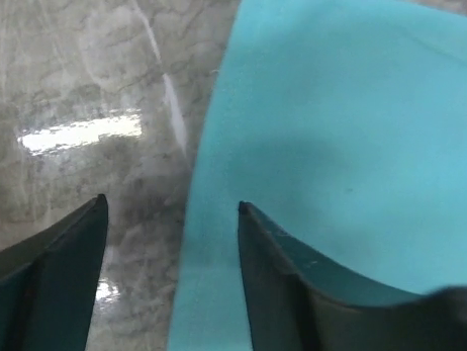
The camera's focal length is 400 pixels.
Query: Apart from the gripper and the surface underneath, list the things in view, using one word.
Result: Cloth
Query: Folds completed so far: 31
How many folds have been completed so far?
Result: 31 folds
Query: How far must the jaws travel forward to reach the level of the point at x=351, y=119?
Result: It's 39 mm.
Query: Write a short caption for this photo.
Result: Dark gripper fingers over the edge of a turquoise cloth.
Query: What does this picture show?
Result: A gripper's two dark fingers are above a turquoise cloth lying on a shiny, scuffed grey surface.
